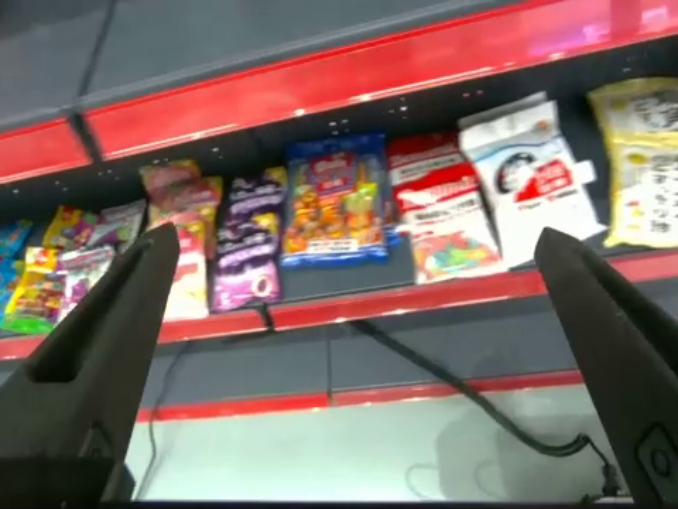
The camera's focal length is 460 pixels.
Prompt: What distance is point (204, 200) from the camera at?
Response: 79.8 centimetres or so.

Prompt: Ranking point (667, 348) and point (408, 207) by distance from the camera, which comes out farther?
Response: point (408, 207)

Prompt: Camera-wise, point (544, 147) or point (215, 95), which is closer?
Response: Closer: point (215, 95)

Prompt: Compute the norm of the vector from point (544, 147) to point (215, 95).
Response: Straight line: 49.8 centimetres.

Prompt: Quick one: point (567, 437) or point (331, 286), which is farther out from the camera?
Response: The farther one is point (567, 437).

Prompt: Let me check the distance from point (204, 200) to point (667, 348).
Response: It comes to 77.7 centimetres.

